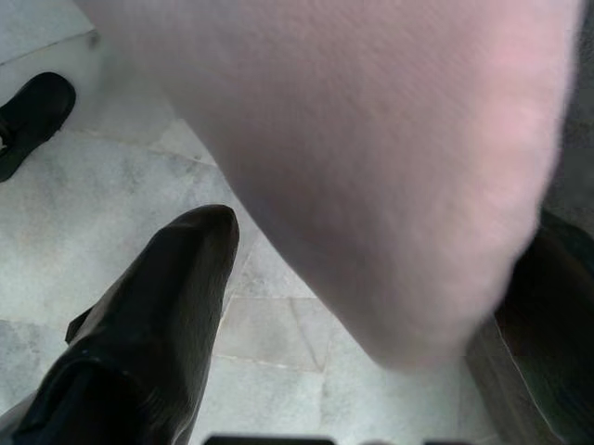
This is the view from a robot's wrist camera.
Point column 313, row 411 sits 0.67 m from the camera.
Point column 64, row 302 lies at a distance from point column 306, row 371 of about 0.41 m.
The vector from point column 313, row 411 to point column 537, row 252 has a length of 0.69 m.
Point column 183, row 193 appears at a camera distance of 0.60 m.
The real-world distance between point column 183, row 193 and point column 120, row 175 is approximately 0.10 m.
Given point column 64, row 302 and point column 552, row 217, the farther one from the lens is point column 64, row 302.
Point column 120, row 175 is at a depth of 0.58 m.
